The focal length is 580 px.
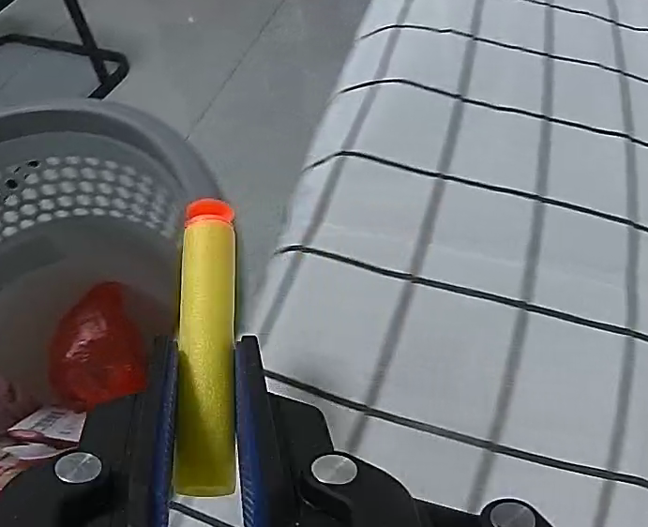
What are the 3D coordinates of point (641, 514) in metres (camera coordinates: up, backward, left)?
(-0.073, -0.140, -0.097)

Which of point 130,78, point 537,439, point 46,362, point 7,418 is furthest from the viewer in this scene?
point 130,78

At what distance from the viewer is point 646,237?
0.192 m

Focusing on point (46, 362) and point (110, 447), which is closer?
point (110, 447)

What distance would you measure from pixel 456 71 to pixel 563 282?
0.113 meters

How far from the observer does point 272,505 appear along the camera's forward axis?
0.076 metres

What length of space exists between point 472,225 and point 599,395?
0.074 m

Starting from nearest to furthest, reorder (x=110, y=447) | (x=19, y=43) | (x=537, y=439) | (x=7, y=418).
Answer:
(x=110, y=447)
(x=537, y=439)
(x=7, y=418)
(x=19, y=43)

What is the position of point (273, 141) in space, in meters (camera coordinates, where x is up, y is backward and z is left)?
(0.279, -1.297, 0.112)

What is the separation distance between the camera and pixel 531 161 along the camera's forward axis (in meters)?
0.215

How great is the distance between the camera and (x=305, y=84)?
1.407 metres

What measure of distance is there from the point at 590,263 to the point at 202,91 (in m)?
1.372

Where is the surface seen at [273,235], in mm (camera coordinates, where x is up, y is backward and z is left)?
(55, -1146, 101)

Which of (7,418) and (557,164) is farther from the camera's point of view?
(7,418)

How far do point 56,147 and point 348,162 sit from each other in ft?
0.641

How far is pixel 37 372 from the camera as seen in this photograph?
16.52 inches

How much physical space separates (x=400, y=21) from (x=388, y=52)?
0.096 feet

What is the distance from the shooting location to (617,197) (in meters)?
0.203

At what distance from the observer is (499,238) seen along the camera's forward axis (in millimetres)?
197

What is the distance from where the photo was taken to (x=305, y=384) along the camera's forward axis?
0.561 feet

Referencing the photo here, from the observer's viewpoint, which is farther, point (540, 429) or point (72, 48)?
point (72, 48)

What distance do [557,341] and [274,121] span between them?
1233mm

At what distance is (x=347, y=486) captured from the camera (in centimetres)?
7.7
